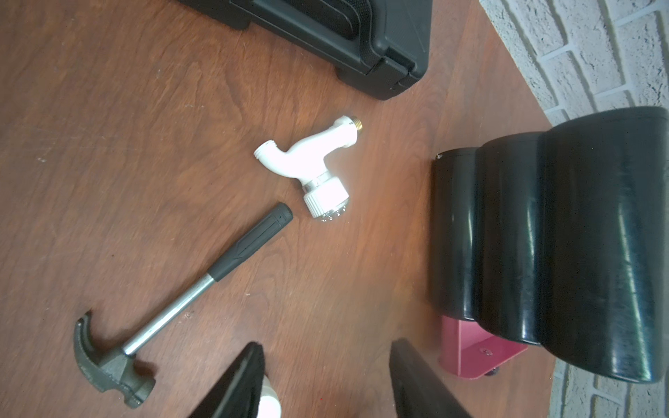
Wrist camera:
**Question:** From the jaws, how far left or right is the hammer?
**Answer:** 14 centimeters to the left

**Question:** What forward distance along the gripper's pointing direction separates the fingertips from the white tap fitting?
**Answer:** 14 centimeters

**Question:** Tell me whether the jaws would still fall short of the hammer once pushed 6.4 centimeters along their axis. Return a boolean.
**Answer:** false

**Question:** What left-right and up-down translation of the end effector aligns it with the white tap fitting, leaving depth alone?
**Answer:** 2 centimeters to the left; 3 centimeters up

